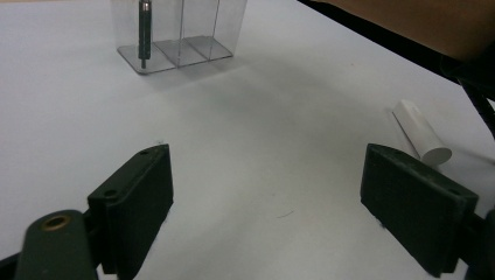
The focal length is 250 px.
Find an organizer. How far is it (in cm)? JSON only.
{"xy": [175, 33], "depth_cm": 24.3}
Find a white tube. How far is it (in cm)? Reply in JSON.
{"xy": [436, 154], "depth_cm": 25.1}
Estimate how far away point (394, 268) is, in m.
0.17
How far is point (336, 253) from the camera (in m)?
0.17
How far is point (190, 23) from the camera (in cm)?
24.7
